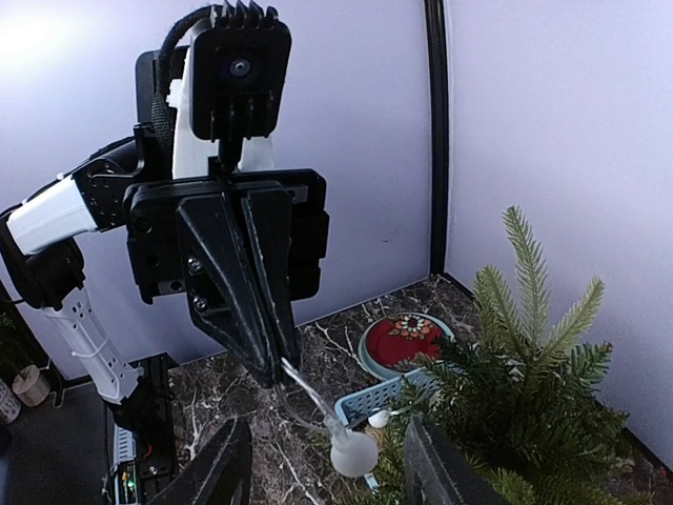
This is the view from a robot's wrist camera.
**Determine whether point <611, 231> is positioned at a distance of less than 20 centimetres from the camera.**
No.

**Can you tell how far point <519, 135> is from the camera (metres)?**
The camera is 0.572 metres from point <519, 135>.

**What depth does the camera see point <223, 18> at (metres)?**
The camera is 0.100 metres from point <223, 18>.

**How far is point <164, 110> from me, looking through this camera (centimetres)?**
Approximately 20.0 centimetres.

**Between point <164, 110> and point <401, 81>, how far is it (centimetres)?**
61.8 centimetres

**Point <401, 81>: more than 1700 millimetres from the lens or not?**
No.

